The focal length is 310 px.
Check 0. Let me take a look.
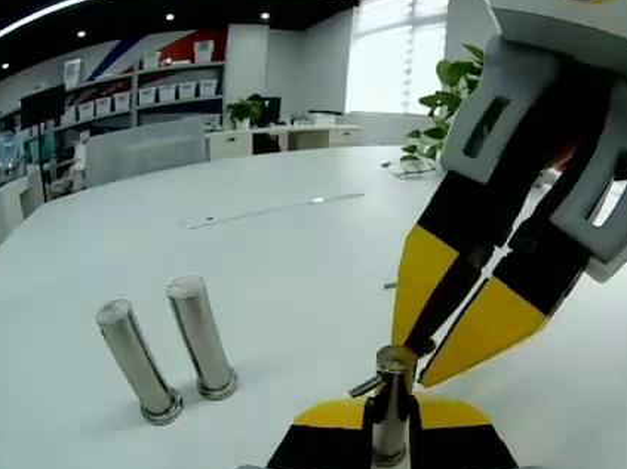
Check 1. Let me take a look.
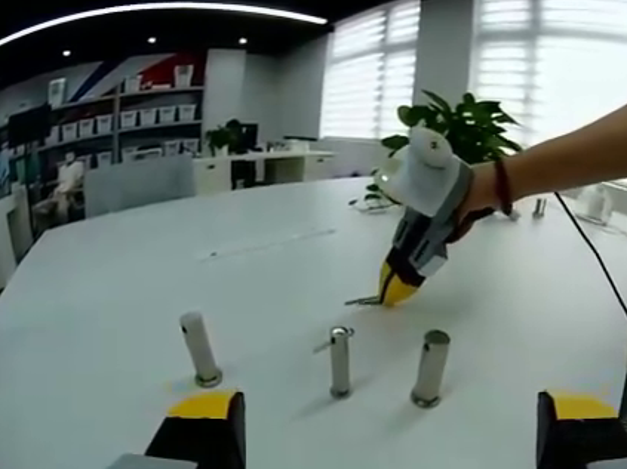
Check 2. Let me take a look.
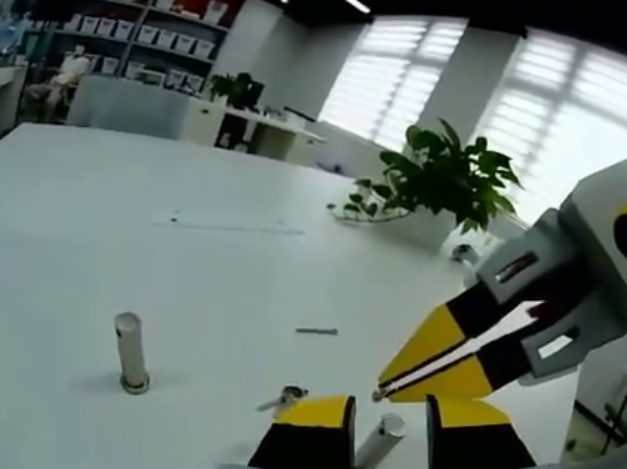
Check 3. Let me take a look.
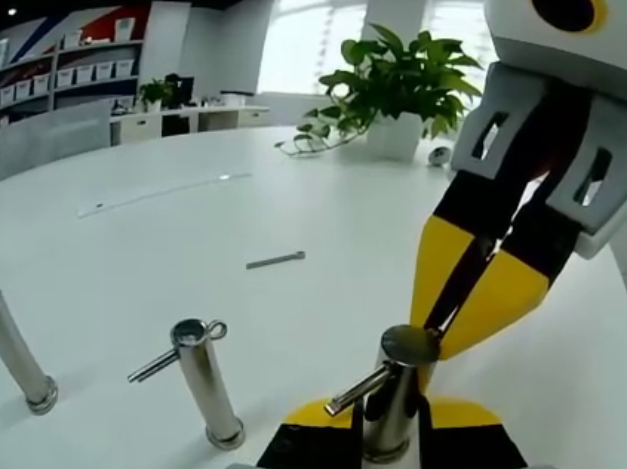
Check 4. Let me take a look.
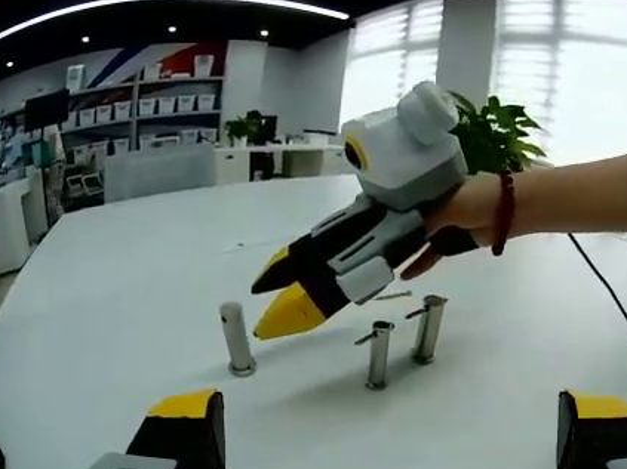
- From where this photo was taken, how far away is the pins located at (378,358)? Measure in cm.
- around 22.8 cm
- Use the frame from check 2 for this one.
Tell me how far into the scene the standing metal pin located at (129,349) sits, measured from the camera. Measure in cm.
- around 18.2 cm
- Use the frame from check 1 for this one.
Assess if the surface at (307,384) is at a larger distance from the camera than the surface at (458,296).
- no
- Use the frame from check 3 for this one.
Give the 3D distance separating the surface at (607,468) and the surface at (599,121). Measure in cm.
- around 17.4 cm
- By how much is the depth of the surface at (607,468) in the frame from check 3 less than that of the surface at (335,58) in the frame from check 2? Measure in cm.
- 423.1 cm
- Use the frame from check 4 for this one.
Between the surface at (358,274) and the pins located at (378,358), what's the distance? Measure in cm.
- around 8.0 cm
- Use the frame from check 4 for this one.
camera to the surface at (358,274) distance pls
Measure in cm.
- around 19.9 cm
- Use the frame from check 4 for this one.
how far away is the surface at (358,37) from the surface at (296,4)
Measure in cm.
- around 107.8 cm
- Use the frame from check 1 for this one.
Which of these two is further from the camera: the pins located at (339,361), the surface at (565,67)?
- the surface at (565,67)
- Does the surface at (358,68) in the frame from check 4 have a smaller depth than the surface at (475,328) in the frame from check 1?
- no
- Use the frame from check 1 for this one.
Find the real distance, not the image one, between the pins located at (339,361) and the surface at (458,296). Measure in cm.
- around 23.9 cm
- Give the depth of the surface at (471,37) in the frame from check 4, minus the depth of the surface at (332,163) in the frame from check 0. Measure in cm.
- 149.8 cm
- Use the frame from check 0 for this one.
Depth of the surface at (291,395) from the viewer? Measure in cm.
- around 15.2 cm
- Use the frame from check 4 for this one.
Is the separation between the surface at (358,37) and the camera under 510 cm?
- yes
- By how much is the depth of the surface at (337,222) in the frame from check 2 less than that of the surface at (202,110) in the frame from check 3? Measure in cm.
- 223.8 cm
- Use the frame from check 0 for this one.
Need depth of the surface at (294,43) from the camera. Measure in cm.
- around 507.0 cm
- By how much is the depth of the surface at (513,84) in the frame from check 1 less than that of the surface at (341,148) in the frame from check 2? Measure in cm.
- 185.7 cm
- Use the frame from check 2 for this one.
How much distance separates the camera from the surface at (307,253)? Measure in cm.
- around 53.8 cm
